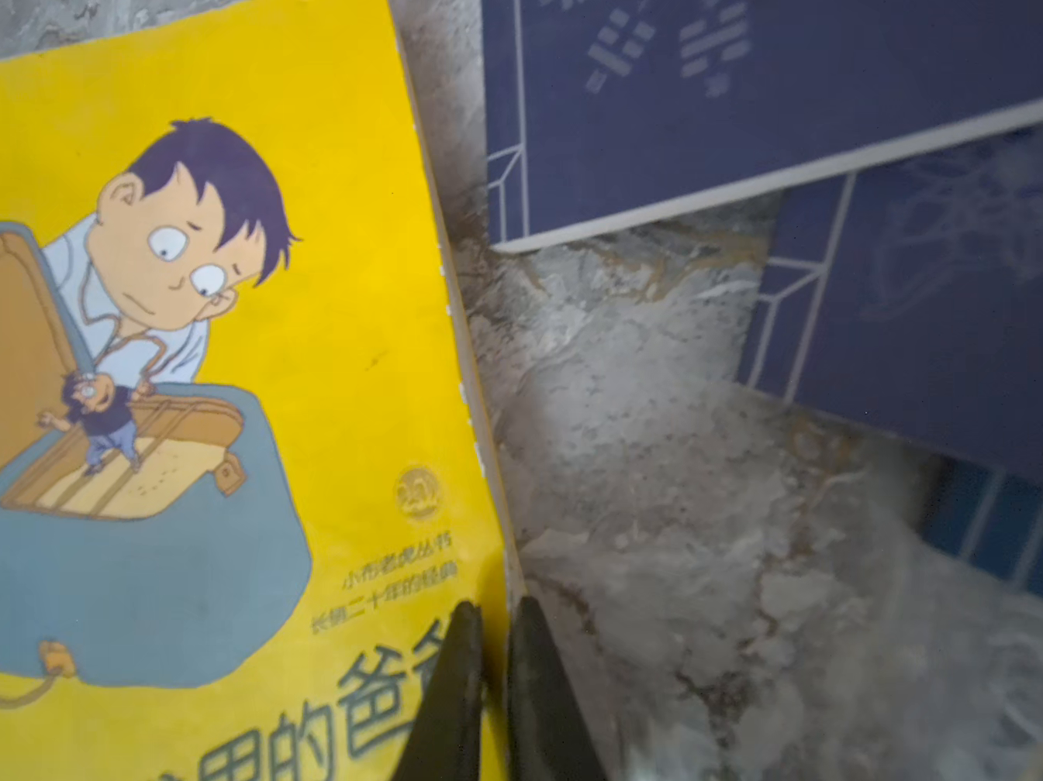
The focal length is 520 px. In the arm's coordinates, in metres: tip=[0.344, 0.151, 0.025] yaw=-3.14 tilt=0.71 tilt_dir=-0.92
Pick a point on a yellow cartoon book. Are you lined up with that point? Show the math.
Yellow cartoon book: pixel (109, 278)
Going straight down, the gripper lands at: (506, 631)
Error right in the image ≈ -0.086 m
Error up in the image ≈ 0.063 m
Image right, in the arm's axes = (cos(yaw), sin(yaw)) = (cos(-3.14), sin(-3.14)) = (-1.000, -0.002)
Image up, in the arm's axes = (-sin(yaw), cos(yaw)) = (0.002, -1.000)
Move = error right * image right + error up * image up = -0.086 * (-1.000, -0.002) + 0.063 * (0.002, -1.000) = (0.086, -0.063) m
New position = tip + move = (0.344, 0.151) + (0.086, -0.063) = (0.430, 0.088) m
Distance to move = sqrt(0.086^2 + (-0.063)^2) = 0.107 m
Lined up (within 0.02 m)? 0.107 >= 0.02, so no
